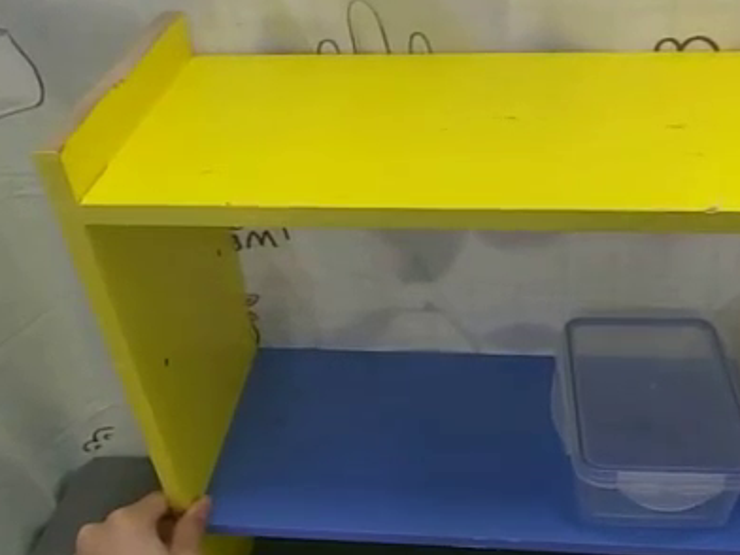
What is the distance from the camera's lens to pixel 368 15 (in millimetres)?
553

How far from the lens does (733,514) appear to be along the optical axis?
546 mm

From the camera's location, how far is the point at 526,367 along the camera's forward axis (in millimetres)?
697

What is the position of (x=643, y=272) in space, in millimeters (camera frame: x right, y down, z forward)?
(198, -4, 638)

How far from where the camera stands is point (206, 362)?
1.976ft

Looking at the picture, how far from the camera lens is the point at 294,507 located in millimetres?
572

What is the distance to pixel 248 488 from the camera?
23.22 inches

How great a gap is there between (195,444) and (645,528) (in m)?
0.303

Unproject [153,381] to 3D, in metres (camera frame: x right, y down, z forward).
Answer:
(-0.126, 0.068, 0.512)

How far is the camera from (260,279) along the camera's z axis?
692mm

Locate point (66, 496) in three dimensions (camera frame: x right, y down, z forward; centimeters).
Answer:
(-28.0, 22.3, 79.6)

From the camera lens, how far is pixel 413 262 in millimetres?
662

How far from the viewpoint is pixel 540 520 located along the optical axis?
56.2 cm
